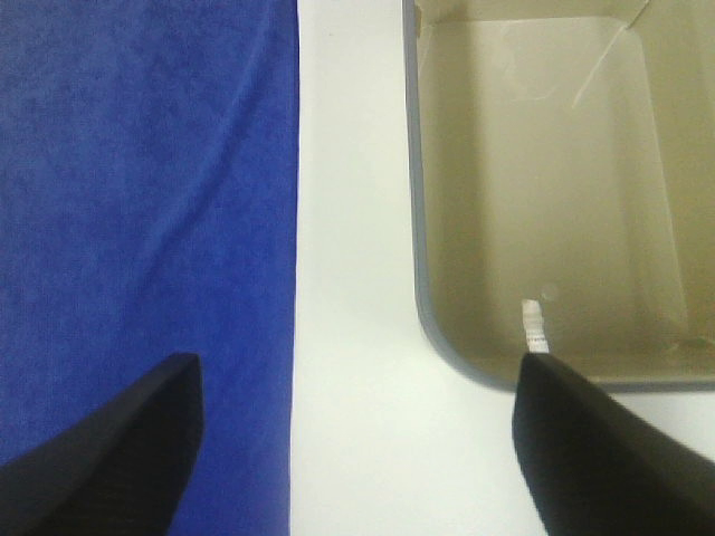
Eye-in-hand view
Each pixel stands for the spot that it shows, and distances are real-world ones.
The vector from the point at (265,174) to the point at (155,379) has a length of 40.5 cm.
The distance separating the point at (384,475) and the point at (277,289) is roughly 17.2 cm.
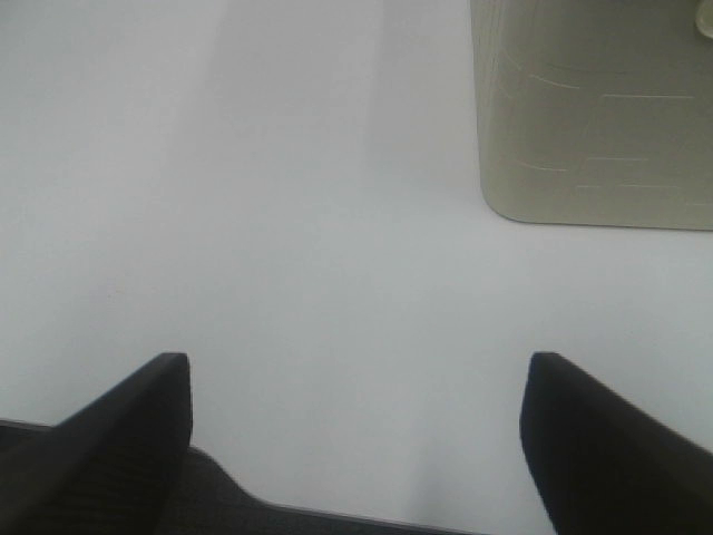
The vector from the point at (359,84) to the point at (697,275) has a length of 29.6 cm.
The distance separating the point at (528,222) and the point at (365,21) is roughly 26.2 cm.
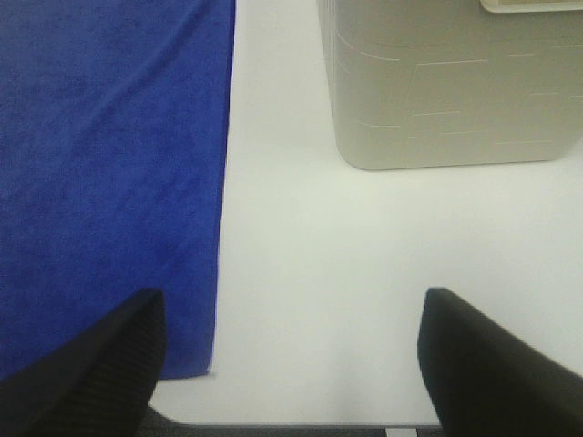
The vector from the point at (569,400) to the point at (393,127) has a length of 29.7 cm.
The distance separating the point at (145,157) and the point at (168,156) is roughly 2.1 cm.
